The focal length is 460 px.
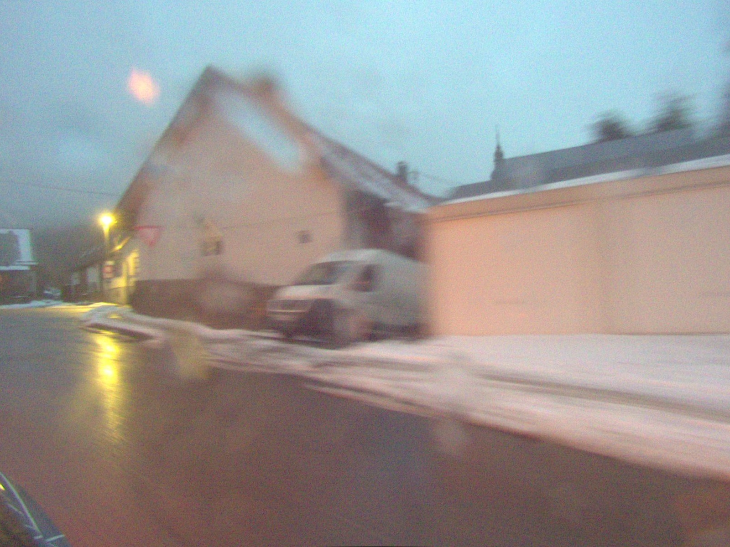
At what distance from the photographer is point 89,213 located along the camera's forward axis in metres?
14.1

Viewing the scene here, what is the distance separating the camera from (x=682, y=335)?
6.49 meters

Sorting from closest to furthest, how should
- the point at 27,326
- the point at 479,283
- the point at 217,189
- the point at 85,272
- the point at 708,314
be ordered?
the point at 708,314 → the point at 479,283 → the point at 27,326 → the point at 217,189 → the point at 85,272

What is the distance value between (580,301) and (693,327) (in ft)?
5.13

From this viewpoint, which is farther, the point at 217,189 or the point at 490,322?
the point at 217,189

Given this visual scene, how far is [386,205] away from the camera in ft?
53.2

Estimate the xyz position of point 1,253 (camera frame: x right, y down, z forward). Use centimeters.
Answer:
(-5205, -285, 6692)

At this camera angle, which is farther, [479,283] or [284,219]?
[284,219]

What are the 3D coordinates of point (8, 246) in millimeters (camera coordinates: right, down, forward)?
(-52094, -3821, 68208)

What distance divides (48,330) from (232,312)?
541 cm

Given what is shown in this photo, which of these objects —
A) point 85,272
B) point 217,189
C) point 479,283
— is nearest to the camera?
point 479,283

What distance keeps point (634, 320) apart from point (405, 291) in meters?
6.00

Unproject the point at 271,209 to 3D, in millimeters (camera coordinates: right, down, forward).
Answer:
(-3357, -2246, 16466)

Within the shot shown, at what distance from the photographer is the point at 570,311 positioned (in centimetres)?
731

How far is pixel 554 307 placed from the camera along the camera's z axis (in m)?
7.41

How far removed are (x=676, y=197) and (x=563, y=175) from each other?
1.68 m

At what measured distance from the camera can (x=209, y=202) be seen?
17688mm

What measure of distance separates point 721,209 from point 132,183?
62.0 feet

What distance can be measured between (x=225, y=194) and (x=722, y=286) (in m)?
15.4

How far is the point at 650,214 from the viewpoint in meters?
6.82

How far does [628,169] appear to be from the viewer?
7.05 meters

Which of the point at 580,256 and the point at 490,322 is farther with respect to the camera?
the point at 490,322

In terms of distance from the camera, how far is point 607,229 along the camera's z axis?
7.02 m
